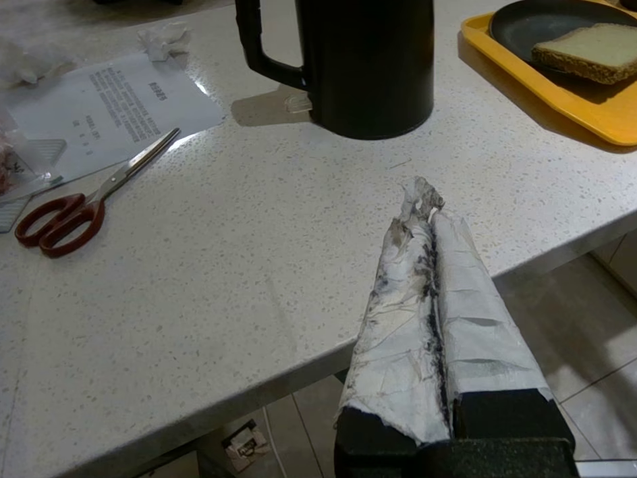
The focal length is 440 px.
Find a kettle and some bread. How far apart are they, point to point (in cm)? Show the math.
Kettle: pixel (362, 75), depth ≈ 40.1 cm
Bread: pixel (605, 51), depth ≈ 48.0 cm
Difference across the image ≈ 26.9 cm
Depth difference = 48.0 - 40.1 = 7.9 cm
Straight-line distance = √(difference across the image² + depth difference²) = √(26.9² + 7.9²) = 28.0 cm
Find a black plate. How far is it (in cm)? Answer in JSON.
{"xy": [534, 21], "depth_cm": 58.6}
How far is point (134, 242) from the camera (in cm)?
36.9
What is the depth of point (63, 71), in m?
0.534
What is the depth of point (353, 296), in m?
0.332
